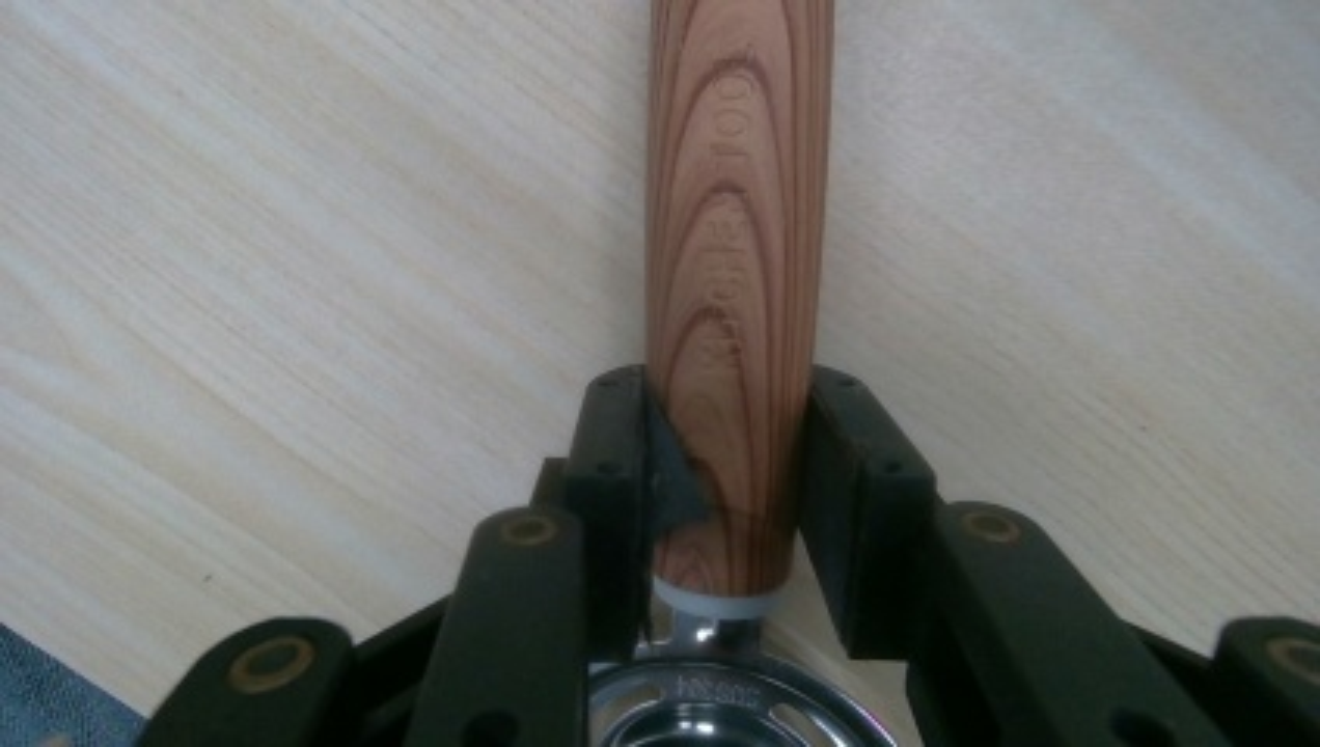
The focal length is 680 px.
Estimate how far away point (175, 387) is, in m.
0.124
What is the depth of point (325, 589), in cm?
13.3
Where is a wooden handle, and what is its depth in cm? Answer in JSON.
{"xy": [739, 51], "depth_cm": 7.3}
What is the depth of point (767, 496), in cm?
8.9
